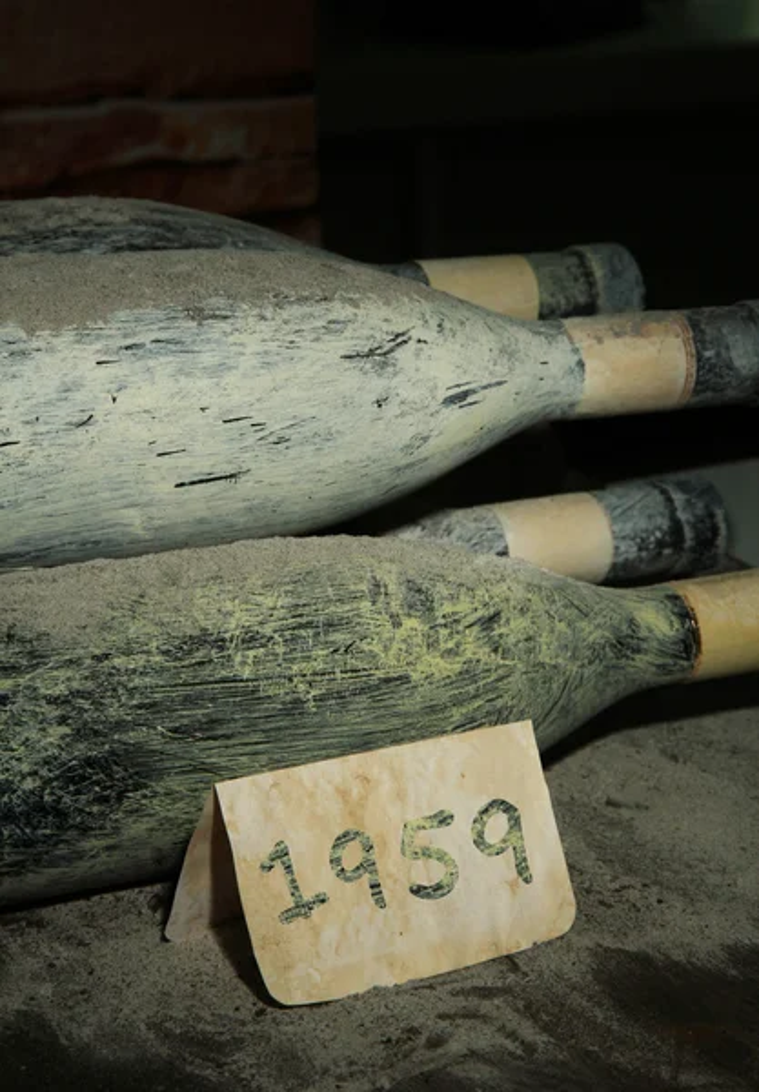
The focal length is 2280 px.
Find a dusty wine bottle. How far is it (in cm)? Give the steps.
Pixel: (597, 530)
Edges: (390, 530), (728, 530)
Span in the image = 728 − 390 = 338 px
Real span ≈ 10.6 cm
Distance from the camera = focal length × real span ÷ span in the image = 2280 × 10.6 ÷ 338 = 71.5 cm
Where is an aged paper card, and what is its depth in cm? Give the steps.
Pixel: (381, 863)
Edges: (177, 896), (559, 838)
Span in the image = √((559 − 177)² + (896 − 838)²) = 386 px
Real span ≈ 9.9 cm
Distance from the camera = focal length × real span ÷ span in the image = 2280 × 9.9 ÷ 386 = 58.5 cm
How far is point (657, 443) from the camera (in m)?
0.814
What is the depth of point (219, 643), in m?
0.572
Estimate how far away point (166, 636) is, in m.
0.569
